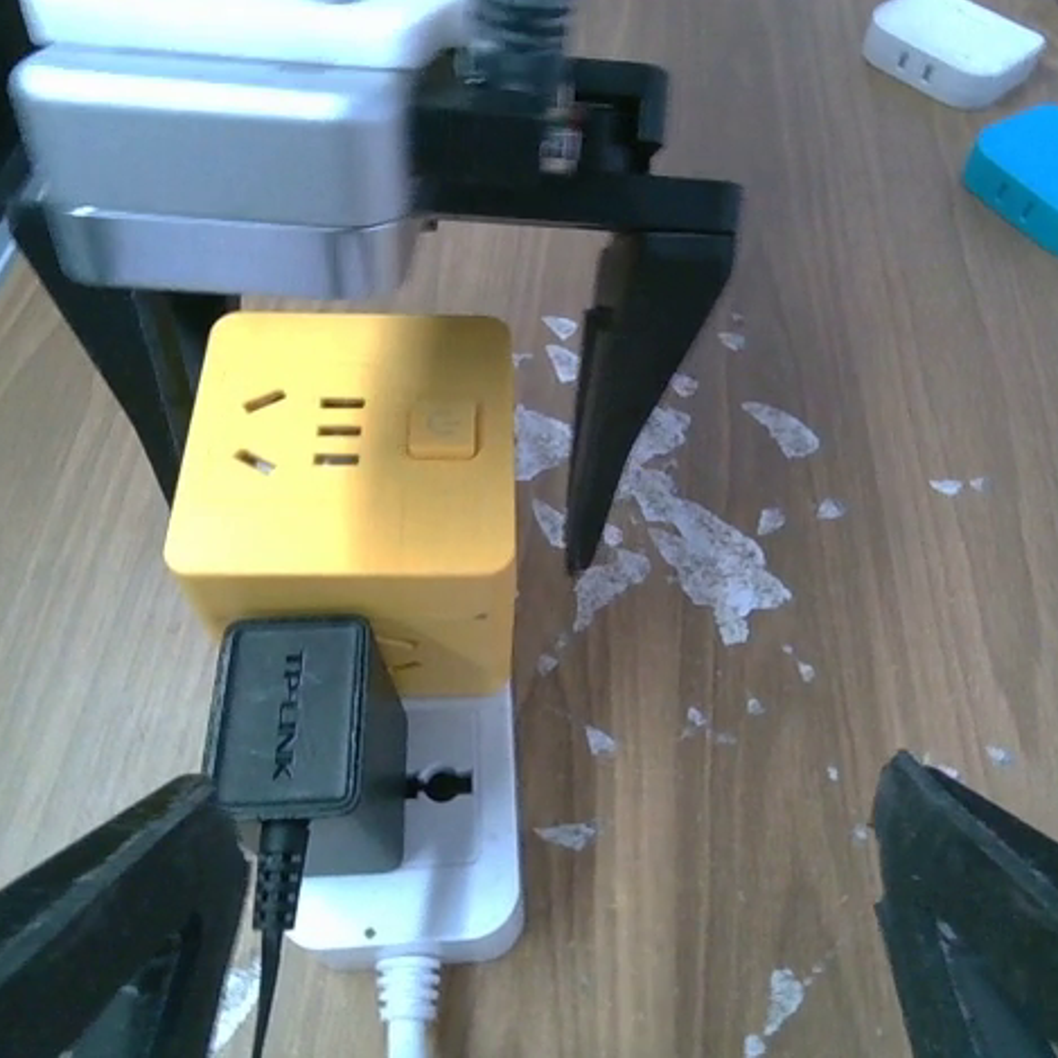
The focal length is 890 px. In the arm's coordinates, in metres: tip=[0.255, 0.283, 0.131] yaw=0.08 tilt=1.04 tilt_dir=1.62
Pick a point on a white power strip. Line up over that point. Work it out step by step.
White power strip: at (452, 905)
Spot straight below the gripper: (532, 964)
Error right in the picture ≈ -0.017 m
Error up in the picture ≈ 0.007 m
Picture right, in the arm's axes = (cos(yaw), sin(yaw)) = (cos(0.08), sin(0.08)) = (0.997, 0.080)
Picture up, in the arm's axes = (-sin(yaw), cos(yaw)) = (-0.080, 0.997)
Move = error right × picture right + error up × picture up = -0.017 × (0.997, 0.080) + 0.007 × (-0.080, 0.997) = (-0.018, 0.006) m
Target = tip + move = (0.255, 0.283) + (-0.018, 0.006) = (0.237, 0.289) m
Distance to move = √((-0.018)² + 0.006²) = 0.019 m
Lined up to begin with (within 0.02 m)? 0.019 < 0.02, so yes
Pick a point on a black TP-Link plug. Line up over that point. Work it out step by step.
Black TP-Link plug: at (307, 718)
Spot straight below the gripper: (532, 964)
Error right in the picture ≈ -0.039 m
Error up in the picture ≈ 0.027 m
Picture right, in the arm's axes = (cos(yaw), sin(yaw)) = (cos(0.08), sin(0.08)) = (0.997, 0.080)
Picture up, in the arm's axes = (-sin(yaw), cos(yaw)) = (-0.080, 0.997)
Move = error right × picture right + error up × picture up = -0.039 × (0.997, 0.080) + 0.027 × (-0.080, 0.997) = (-0.041, 0.024) m
Target = tip + move = (0.255, 0.283) + (-0.041, 0.024) = (0.214, 0.307) m
Distance to move = √((-0.041)² + 0.024²) = 0.048 m
Lined up to begin with (within 0.02 m)? 0.048 ≥ 0.02, so no
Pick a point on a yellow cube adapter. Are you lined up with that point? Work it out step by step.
Yellow cube adapter: at (348, 472)
Spot straight below the gripper: (532, 964)
Error right in the picture ≈ -0.036 m
Error up in the picture ≈ 0.068 m
Picture right, in the arm's axes = (cos(yaw), sin(yaw)) = (cos(0.08), sin(0.08)) = (0.997, 0.080)
Picture up, in the arm's axes = (-sin(yaw), cos(yaw)) = (-0.080, 0.997)
Move = error right × picture right + error up × picture up = -0.036 × (0.997, 0.080) + 0.068 × (-0.080, 0.997) = (-0.041, 0.065) m
Target = tip + move = (0.255, 0.283) + (-0.041, 0.065) = (0.214, 0.348) m
Distance to move = √((-0.041)² + 0.065²) = 0.077 m
Lined up (within 0.02 m)? 0.077 ≥ 0.02, so no
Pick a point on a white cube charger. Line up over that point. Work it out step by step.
White cube charger: at (944, 43)
Spot straight below the gripper: (532, 964)
Error right in the picture ≈ 0.172 m
Error up in the picture ≈ 0.348 m
Picture right, in the arm's axes = (cos(yaw), sin(yaw)) = (cos(0.08), sin(0.08)) = (0.997, 0.080)
Picture up, in the arm's axes = (-sin(yaw), cos(yaw)) = (-0.080, 0.997)
Move = error right × picture right + error up × picture up = 0.172 × (0.997, 0.080) + 0.348 × (-0.080, 0.997) = (0.144, 0.361) m
Target = tip + move = (0.255, 0.283) + (0.144, 0.361) = (0.399, 0.644) m
Distance to move = √(0.144² + 0.361²) = 0.389 m
Lined up to begin with (within 0.02 m)? 0.389 ≥ 0.02, so no
